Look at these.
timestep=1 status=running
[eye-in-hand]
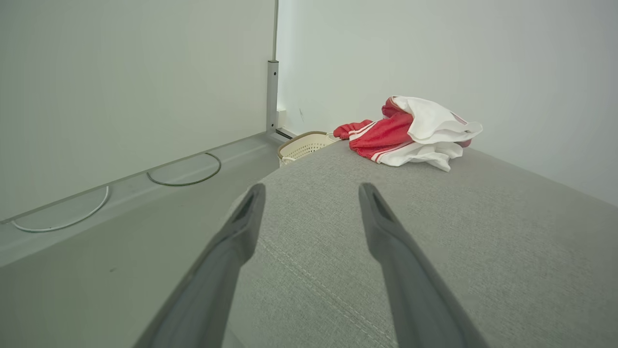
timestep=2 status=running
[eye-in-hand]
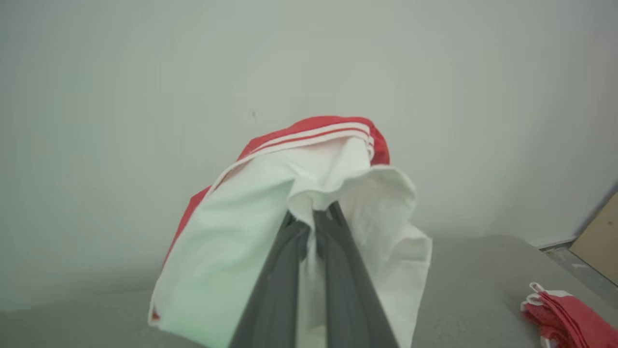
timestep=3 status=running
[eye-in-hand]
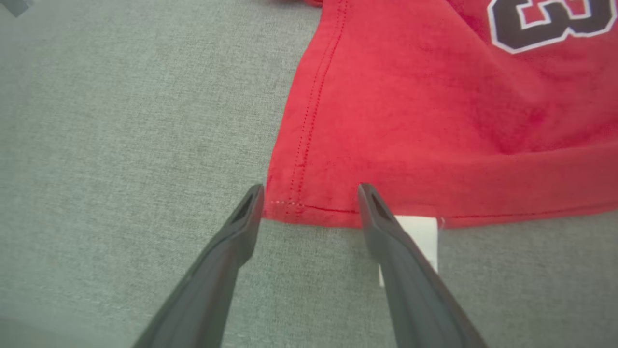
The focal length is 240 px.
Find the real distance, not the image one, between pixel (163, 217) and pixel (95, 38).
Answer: 16.3 centimetres
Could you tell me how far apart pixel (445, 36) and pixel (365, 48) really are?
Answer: 4.5 centimetres
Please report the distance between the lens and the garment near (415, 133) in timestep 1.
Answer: 36.3 centimetres
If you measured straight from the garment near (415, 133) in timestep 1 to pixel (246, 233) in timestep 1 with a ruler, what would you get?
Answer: 34.7 centimetres
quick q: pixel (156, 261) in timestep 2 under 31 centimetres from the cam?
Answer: nope
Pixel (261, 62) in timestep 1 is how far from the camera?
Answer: 89.6 centimetres
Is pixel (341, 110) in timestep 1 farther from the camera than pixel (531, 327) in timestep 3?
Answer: yep
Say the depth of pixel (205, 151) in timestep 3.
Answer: 13.2 centimetres
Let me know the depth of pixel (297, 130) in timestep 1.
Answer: 109.1 centimetres
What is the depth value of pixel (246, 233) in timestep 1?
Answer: 8.1 centimetres
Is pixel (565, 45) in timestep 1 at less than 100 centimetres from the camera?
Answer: yep
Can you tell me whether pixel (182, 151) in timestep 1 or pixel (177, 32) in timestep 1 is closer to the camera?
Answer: pixel (177, 32) in timestep 1
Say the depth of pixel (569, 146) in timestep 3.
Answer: 11.0 centimetres
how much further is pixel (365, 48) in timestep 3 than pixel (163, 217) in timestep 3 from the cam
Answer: 2.2 centimetres
